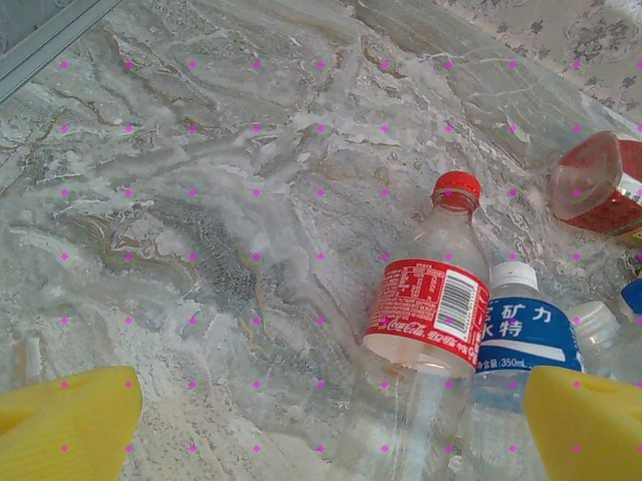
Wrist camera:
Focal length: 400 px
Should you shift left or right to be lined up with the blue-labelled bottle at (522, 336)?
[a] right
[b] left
a
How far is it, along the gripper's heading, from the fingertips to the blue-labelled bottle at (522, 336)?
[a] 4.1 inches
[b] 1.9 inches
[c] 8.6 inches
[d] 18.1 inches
a
